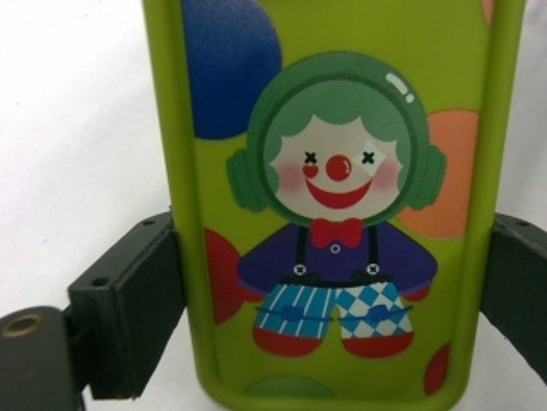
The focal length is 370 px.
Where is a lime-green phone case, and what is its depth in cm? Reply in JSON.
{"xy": [332, 98], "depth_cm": 7.4}
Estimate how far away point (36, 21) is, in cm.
24.3
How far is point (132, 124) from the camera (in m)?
0.19
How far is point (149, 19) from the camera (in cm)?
7.0
